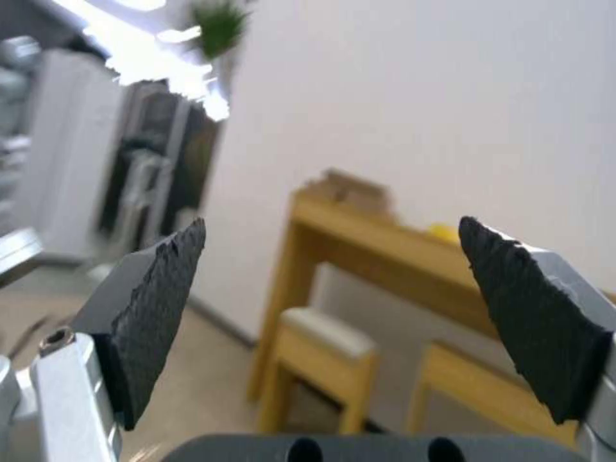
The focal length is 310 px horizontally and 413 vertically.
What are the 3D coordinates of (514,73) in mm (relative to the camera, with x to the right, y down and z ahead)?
(979, -557, 1467)

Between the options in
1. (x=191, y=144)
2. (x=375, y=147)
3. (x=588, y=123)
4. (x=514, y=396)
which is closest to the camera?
(x=514, y=396)

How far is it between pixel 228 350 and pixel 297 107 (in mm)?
1235

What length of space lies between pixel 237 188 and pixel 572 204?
1872 mm

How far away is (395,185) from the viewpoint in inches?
66.44

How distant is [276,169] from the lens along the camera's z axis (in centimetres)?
209.0

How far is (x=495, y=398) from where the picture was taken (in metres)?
0.933

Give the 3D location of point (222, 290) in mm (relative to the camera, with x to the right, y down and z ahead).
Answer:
(-600, 320, 2192)

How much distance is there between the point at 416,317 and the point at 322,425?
0.592 metres

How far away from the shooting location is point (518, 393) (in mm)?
905

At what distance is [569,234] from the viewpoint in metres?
1.306

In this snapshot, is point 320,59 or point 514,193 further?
point 320,59

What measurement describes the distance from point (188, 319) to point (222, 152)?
938 mm

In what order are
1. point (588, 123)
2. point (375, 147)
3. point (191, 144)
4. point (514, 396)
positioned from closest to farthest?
point (514, 396) < point (588, 123) < point (375, 147) < point (191, 144)

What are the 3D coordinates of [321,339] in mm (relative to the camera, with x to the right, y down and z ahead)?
(49, 297, 1134)

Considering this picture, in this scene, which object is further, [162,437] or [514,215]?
[514,215]

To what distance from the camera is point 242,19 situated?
2.499m

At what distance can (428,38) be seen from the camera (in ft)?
5.529

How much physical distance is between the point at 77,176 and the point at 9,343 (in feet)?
3.826

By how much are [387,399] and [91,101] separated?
92.30 inches

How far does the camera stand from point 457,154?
1553 millimetres

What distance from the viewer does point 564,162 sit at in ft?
4.403

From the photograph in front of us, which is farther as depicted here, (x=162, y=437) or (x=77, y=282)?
(x=77, y=282)
